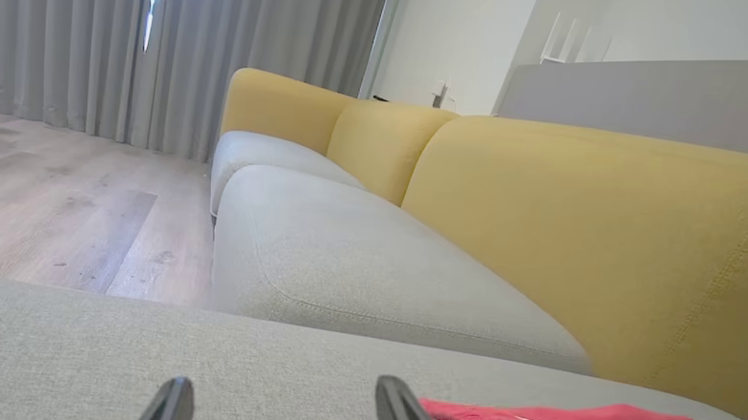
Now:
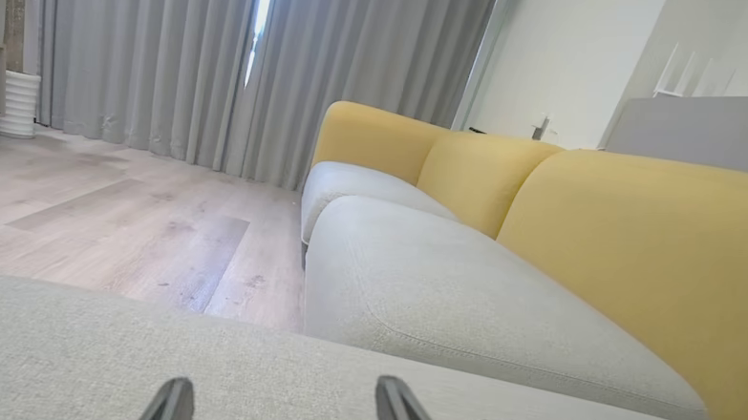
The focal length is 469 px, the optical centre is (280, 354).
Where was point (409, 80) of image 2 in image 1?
[314, 47]
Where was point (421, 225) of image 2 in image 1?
[325, 193]
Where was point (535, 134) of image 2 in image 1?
[435, 101]
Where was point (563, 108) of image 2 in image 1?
[459, 75]
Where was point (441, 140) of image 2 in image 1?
[348, 109]
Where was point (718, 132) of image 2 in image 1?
[596, 96]
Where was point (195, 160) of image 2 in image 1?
[95, 131]
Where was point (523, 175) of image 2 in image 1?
[424, 141]
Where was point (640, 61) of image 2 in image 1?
[527, 28]
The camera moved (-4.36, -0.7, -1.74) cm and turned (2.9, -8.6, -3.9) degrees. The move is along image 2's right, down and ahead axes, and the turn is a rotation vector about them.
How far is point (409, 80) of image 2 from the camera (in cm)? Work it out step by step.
In image 1: (314, 47)
Lens distortion: small
With the camera's turn undone = (314, 47) rotated by (-2.9, 8.6, 3.9) degrees = (404, 78)
Disparity in x = 404 - 409 = -5 px, too small to triangulate
Depth by eye ≈ 314.1 cm
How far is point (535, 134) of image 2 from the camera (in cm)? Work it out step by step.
In image 1: (435, 101)
Lens distortion: small
With the camera's turn undone = (435, 101) rotated by (-2.9, 8.6, 3.9) degrees = (530, 129)
Disparity in x = 530 - 535 = -5 px, too small to triangulate
Depth by eye ≈ 207.5 cm
